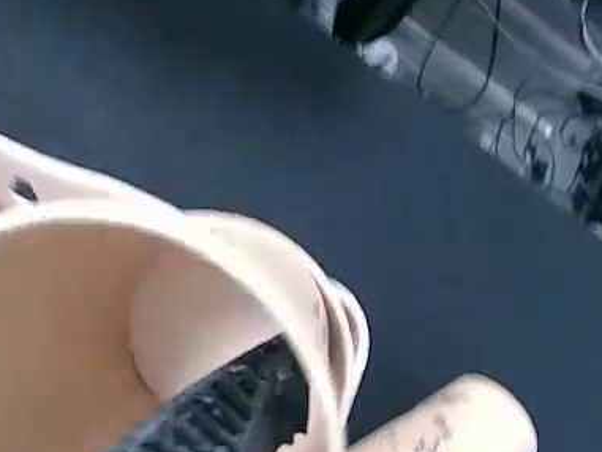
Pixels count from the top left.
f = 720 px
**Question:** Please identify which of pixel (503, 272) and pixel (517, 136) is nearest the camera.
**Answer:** pixel (503, 272)

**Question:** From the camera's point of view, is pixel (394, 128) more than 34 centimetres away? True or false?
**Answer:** true

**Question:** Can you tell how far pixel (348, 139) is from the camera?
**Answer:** roughly 42.5 centimetres

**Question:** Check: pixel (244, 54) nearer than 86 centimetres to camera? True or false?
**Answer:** true

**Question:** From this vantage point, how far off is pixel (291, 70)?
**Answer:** roughly 43.2 centimetres

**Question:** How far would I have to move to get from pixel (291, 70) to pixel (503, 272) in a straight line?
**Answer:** roughly 17.5 centimetres

